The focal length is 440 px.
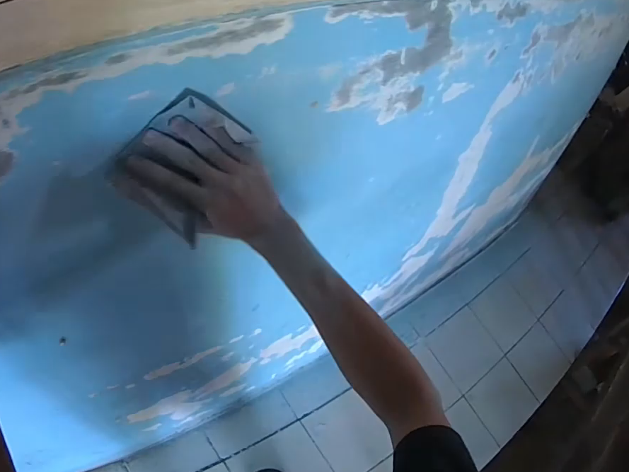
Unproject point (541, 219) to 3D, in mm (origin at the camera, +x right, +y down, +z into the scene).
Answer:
(1276, -54, 2199)

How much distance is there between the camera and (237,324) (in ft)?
2.609

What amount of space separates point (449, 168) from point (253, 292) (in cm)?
45.8

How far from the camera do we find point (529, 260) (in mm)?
2082

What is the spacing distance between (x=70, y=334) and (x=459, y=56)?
635 mm

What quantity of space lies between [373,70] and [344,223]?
0.326 metres

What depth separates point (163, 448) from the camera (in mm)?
1311

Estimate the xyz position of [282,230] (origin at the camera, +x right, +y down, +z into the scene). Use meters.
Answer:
(-0.031, -0.005, 0.421)

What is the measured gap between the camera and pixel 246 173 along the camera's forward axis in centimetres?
39.5

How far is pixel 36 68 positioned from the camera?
0.716 ft

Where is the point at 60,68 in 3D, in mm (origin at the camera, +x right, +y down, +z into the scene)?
(-162, -105, 229)

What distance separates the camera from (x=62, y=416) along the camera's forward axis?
67.7 cm

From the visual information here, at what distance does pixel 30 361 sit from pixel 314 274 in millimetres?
407

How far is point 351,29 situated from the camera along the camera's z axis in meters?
0.371

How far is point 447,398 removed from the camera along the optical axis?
5.309ft

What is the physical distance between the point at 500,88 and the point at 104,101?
68.0 centimetres

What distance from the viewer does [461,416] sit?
1.592 metres
